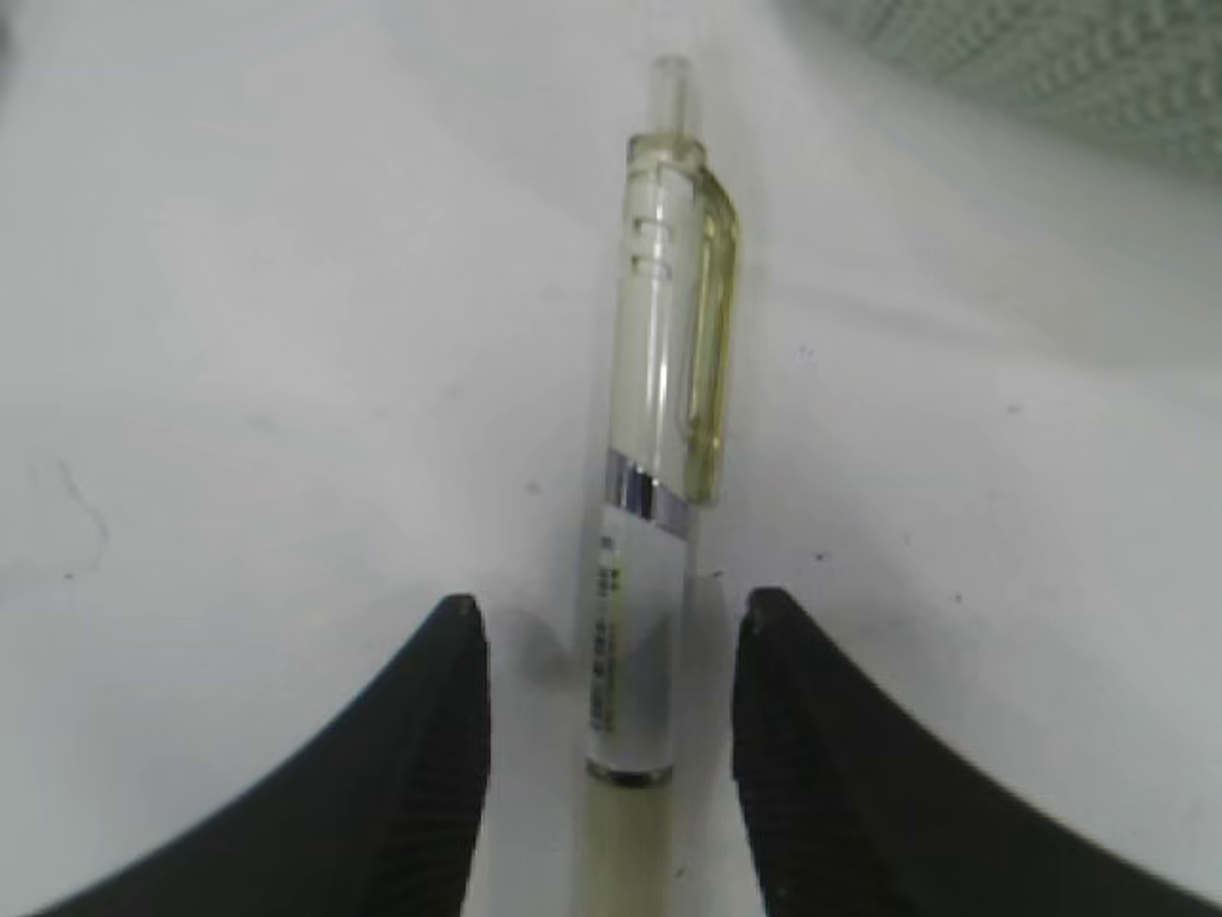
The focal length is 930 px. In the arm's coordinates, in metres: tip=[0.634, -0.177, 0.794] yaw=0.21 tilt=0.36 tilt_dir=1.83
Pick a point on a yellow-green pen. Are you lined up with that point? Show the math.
Yellow-green pen: at (650, 497)
Where the gripper would land: (605, 615)
Gap right in the image ≈ 0.006 m
Gap up in the image ≈ 0.015 m
Image right, in the arm's axes = (cos(yaw), sin(yaw)) = (cos(0.21), sin(0.21)) = (0.978, 0.208)
Image up, in the arm's axes = (-sin(yaw), cos(yaw)) = (-0.208, 0.978)
Move = gap right * image right + gap up * image up = 0.006 * (0.978, 0.208) + 0.015 * (-0.208, 0.978) = (0.003, 0.016) m
Goal = tip + move = (0.634, -0.177) + (0.003, 0.016) = (0.637, -0.161) m
Distance to move = sqrt(0.003^2 + 0.016^2) = 0.016 m
Lined up (within 0.02 m)? 0.016 < 0.02, so yes
